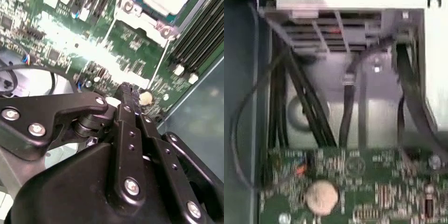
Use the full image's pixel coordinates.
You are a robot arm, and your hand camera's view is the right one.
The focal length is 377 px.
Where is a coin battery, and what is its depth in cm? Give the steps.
Location: (322, 197)
Edges: (309, 209), (333, 185)
Apparent span = √((333 - 309)² + (209 - 185)²) = 34 px
Actual span ≈ 2.1 cm
Distance = focal length · actual span / apparent span = 377 · 2.1 / 34 = 23.3 cm
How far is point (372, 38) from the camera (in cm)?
21.4
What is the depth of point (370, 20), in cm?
18.4
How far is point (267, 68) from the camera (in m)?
0.22
